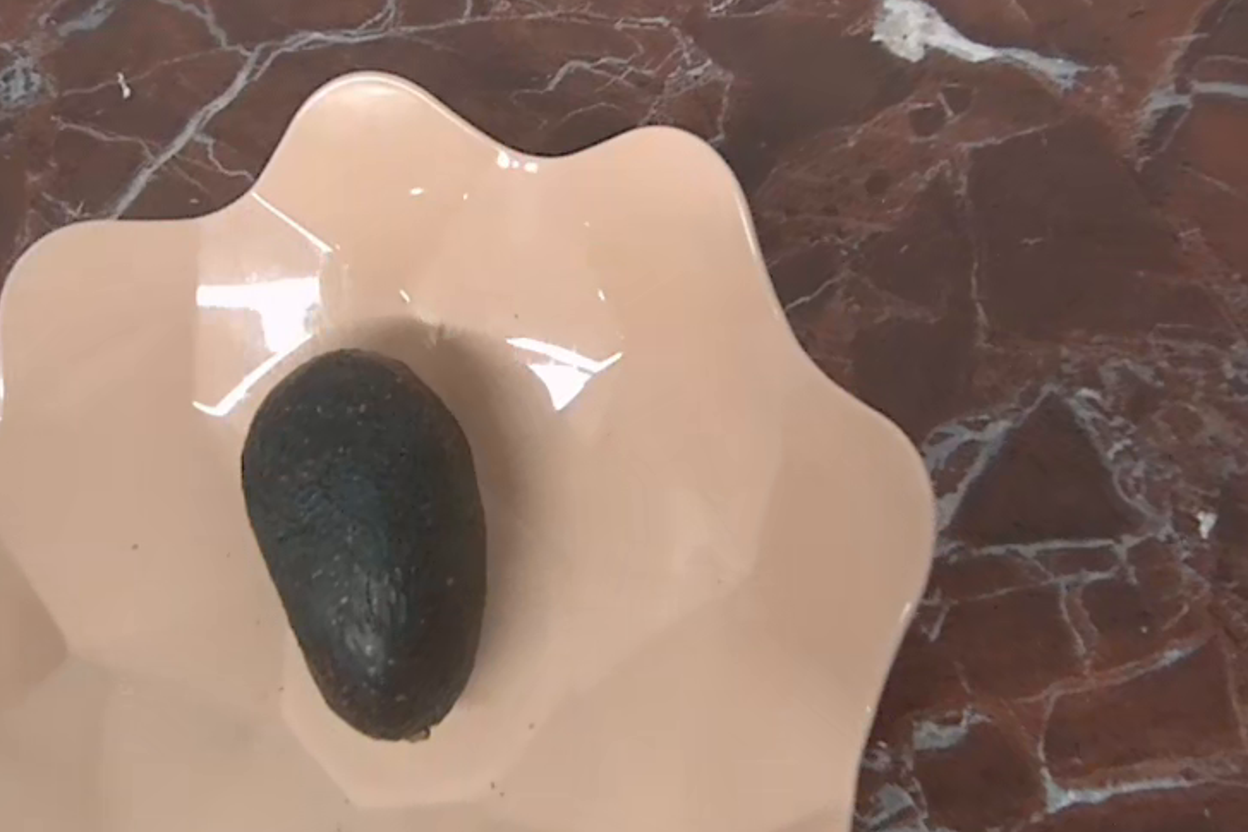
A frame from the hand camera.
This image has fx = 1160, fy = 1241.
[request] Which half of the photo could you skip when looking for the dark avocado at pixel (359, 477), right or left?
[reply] Right.
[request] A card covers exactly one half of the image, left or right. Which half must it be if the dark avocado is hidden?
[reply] Left.
